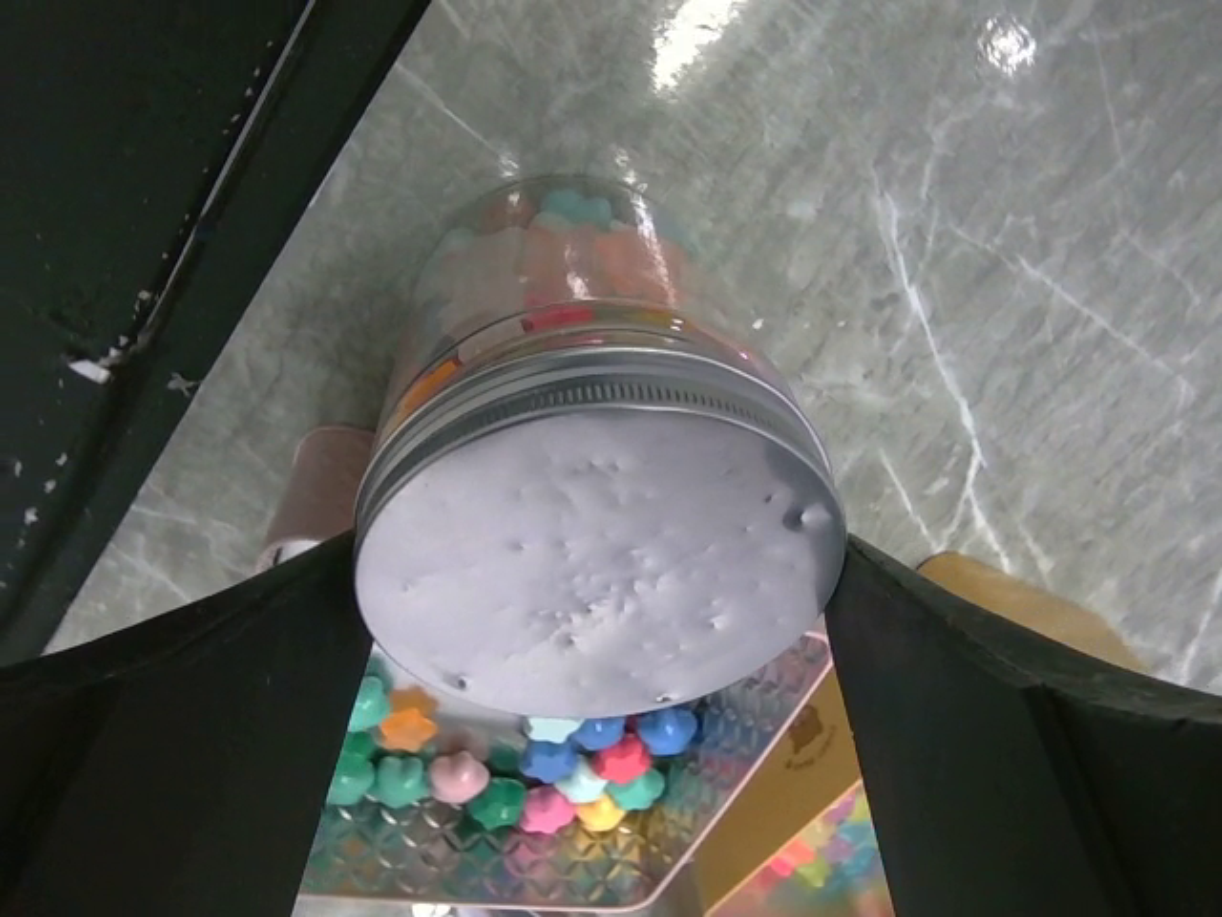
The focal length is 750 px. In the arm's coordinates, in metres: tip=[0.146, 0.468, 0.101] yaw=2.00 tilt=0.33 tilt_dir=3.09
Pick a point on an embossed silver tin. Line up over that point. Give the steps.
Embossed silver tin: at (499, 862)
Where the gripper would land: (599, 548)
Gap right in the picture ≈ -0.040 m
Gap up in the picture ≈ -0.216 m
Picture right, in the arm's axes = (cos(yaw), sin(yaw)) = (cos(2.00), sin(2.00)) = (-0.416, 0.909)
Picture up, in the arm's axes = (-sin(yaw), cos(yaw)) = (-0.909, -0.416)
Move = gap right × picture right + gap up × picture up = -0.040 × (-0.416, 0.909) + (-0.216) × (-0.909, -0.416) = (0.213, 0.053) m
Target = tip + move = (0.146, 0.468) + (0.213, 0.053) = (0.359, 0.521) m
Length of the move = √(0.213² + 0.053²) = 0.219 m
Lined up to begin with (within 0.02 m)? 0.219 ≥ 0.02, so no
